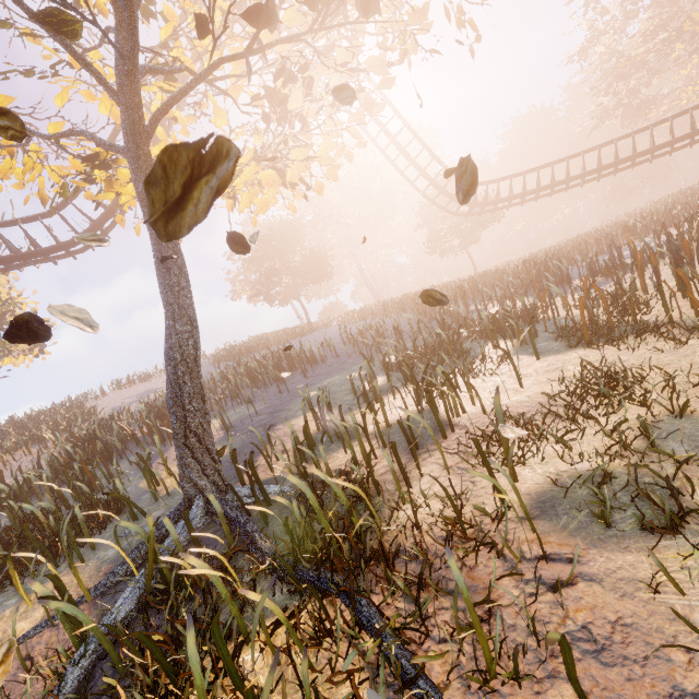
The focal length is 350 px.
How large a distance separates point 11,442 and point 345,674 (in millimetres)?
24560

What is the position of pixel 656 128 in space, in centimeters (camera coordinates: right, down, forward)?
(4893, -3520, 5562)

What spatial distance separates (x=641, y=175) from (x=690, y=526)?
253 ft

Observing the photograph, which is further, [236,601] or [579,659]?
[236,601]

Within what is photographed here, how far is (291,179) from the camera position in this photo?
813cm

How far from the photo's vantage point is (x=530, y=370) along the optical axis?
6977 millimetres

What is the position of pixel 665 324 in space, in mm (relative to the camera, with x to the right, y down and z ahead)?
(5463, -425, 6039)

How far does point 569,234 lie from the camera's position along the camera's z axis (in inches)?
2891

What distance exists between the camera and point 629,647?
2.09 meters

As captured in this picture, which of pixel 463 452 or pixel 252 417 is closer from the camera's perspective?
pixel 463 452

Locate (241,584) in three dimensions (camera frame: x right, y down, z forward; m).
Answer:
(-1.19, 2.61, 3.87)

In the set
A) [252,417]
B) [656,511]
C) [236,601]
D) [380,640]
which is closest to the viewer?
[380,640]

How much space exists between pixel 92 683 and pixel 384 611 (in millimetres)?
2909

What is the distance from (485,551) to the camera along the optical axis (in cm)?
316

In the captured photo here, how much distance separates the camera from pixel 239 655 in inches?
113

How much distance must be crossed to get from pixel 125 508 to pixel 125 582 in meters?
3.08

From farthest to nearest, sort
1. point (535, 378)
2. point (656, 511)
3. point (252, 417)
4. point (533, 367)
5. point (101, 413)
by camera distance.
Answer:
point (101, 413)
point (252, 417)
point (533, 367)
point (535, 378)
point (656, 511)

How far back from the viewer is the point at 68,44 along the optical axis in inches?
170

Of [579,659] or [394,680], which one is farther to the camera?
[394,680]

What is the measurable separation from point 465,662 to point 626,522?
5.80ft

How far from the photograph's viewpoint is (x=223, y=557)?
143 inches

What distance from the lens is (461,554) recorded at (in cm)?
321

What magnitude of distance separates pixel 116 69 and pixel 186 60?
374cm
